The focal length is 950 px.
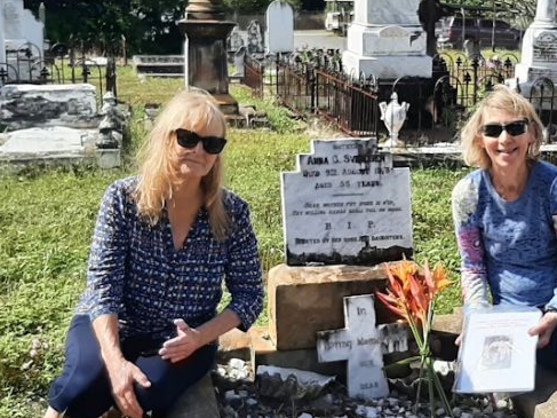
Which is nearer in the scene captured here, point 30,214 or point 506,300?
point 506,300

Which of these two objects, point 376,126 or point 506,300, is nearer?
point 506,300

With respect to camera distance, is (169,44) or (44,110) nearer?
(44,110)

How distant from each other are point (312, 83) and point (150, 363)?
9955 millimetres

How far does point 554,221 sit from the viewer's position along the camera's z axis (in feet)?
11.8

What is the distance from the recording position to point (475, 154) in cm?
369

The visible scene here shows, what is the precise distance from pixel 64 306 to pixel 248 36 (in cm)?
2382

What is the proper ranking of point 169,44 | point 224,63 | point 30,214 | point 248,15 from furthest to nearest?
point 248,15
point 169,44
point 224,63
point 30,214

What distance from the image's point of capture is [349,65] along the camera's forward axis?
12.8 metres

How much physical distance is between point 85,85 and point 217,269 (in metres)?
8.39

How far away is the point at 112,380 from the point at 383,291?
1176 mm

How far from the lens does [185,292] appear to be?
3.49 metres

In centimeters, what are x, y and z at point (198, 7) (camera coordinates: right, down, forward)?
(-106, -271, 1300)

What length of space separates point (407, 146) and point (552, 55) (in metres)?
7.39

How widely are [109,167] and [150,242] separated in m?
5.58

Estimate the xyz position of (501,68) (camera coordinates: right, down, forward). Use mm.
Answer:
(4166, -2638, 17427)

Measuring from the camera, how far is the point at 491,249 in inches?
146

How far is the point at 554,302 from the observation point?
137 inches

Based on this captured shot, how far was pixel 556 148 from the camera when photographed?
922cm

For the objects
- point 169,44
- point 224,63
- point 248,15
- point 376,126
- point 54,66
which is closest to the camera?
point 376,126

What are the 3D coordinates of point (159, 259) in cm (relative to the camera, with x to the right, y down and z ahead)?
(-42, 18, 346)

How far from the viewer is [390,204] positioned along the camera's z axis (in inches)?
155

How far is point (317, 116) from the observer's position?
40.7 ft
